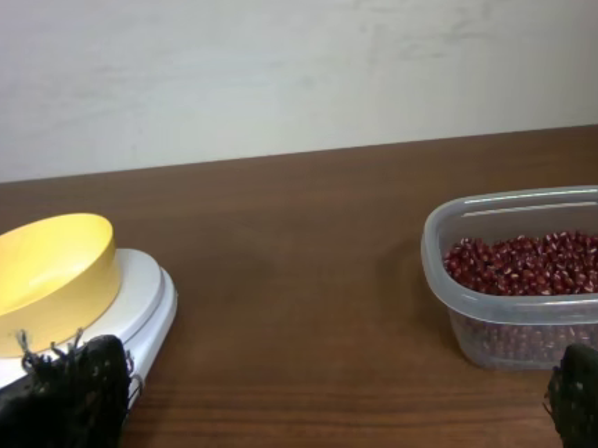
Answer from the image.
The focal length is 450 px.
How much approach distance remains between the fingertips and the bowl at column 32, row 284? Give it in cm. That'd be 21.9 cm.
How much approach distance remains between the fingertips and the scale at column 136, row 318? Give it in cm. That'd be 18.1 cm.
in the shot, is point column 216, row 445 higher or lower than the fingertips Point column 216, row 445 is lower in the shot.
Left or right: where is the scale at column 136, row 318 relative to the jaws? Left, I think.
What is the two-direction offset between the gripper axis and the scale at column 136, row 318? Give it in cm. Move the gripper 15.1 cm left and 13.9 cm down.
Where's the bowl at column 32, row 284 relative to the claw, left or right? From what I can see, left.
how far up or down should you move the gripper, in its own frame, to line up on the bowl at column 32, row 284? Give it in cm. The gripper's vertical error to the bowl at column 32, row 284, expressed in its own frame, is 13.7 cm down.
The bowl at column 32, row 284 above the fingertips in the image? Yes.
